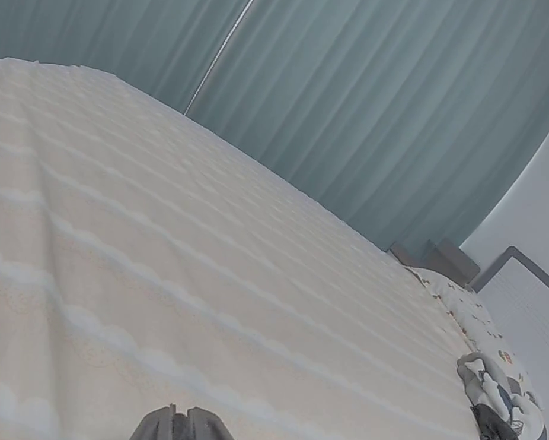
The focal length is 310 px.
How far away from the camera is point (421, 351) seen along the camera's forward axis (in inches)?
23.27

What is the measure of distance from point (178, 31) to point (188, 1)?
0.14m

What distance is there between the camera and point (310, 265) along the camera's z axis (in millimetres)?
531

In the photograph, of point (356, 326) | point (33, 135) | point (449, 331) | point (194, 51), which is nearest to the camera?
point (33, 135)

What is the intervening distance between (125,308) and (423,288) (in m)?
1.35

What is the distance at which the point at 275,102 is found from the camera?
4.566ft

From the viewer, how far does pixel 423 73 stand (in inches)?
55.82

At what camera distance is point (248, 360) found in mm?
234

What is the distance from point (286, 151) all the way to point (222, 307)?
1.28m

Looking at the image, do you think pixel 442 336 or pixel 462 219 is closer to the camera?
pixel 442 336

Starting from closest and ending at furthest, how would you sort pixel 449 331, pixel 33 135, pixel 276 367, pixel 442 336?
pixel 276 367
pixel 33 135
pixel 442 336
pixel 449 331

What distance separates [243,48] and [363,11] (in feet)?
1.86

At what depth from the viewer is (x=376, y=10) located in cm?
128.6

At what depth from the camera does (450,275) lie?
5.671 feet

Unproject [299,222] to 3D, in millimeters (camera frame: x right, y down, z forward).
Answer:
(59, 5, 735)

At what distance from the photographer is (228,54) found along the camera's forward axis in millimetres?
1286

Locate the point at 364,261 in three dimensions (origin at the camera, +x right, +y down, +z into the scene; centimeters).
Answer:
(25.7, 11.3, 88.8)

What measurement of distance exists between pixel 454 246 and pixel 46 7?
101.23 inches

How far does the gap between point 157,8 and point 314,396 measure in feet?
4.97

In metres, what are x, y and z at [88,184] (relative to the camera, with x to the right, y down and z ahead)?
(-0.191, -0.042, 0.282)

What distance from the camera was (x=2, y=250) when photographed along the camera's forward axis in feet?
0.48

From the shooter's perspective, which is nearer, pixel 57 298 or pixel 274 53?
pixel 57 298

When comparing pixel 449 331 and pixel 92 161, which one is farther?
pixel 449 331
